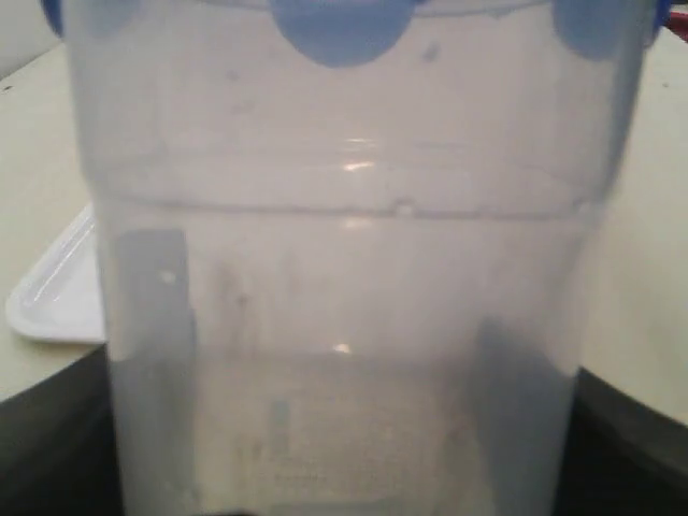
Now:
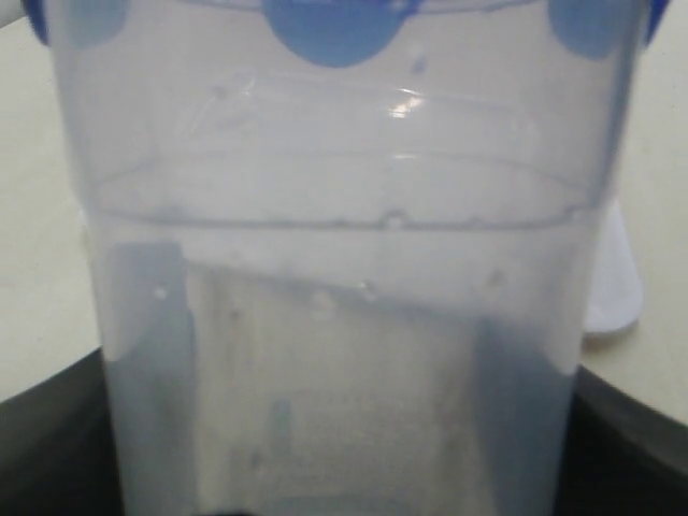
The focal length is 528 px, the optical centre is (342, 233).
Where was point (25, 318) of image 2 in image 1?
out of view
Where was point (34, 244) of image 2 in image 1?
out of view
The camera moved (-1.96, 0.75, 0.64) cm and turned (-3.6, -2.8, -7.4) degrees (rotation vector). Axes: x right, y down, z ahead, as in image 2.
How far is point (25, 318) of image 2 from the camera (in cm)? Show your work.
Match in image 1: out of view, so can't triangulate
Depth by eye ≈ 22.4 cm
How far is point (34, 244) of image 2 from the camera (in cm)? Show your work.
Match in image 1: out of view, so can't triangulate
Depth by eye ≈ 25.8 cm
